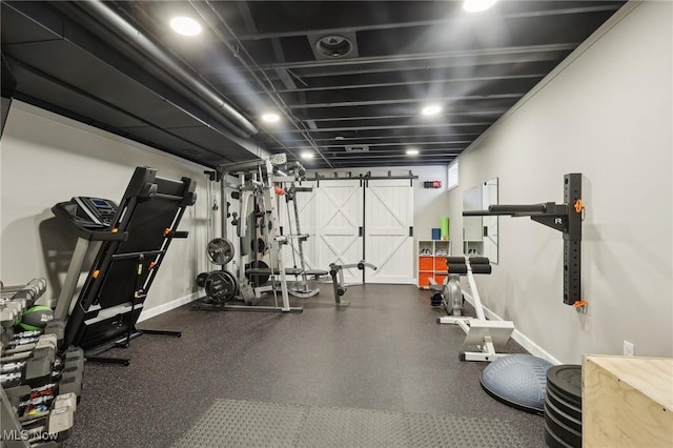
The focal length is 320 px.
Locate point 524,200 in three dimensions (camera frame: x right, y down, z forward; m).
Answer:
(2.00, -0.25, 3.37)

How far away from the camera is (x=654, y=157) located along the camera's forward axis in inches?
69.9

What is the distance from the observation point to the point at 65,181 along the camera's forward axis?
3.16 metres

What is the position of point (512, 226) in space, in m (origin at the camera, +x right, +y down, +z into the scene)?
(2.04, 0.03, 3.65)

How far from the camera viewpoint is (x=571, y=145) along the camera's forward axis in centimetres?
255

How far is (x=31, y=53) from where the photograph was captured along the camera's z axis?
207 centimetres

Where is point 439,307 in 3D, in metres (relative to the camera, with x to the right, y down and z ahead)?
(1.65, 1.35, 5.07)

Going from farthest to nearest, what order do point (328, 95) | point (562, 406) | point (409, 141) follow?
point (409, 141) > point (328, 95) > point (562, 406)

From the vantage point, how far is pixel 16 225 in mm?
2723

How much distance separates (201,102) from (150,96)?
0.53m

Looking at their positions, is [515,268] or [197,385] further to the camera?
[515,268]

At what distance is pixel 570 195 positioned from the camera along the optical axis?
238 centimetres

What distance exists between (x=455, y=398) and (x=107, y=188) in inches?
164

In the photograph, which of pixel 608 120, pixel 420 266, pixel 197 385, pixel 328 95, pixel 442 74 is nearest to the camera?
pixel 608 120

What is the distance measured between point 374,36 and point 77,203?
10.2 feet

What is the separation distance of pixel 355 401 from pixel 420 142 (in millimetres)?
4310

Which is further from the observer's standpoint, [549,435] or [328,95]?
[328,95]

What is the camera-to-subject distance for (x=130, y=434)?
1917 millimetres

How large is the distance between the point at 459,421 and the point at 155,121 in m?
3.88

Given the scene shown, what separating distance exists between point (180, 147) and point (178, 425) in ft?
12.0

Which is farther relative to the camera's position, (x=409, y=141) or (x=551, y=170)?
(x=409, y=141)

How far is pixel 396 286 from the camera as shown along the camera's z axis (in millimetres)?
6910

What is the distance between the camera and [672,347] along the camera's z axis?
5.47 feet
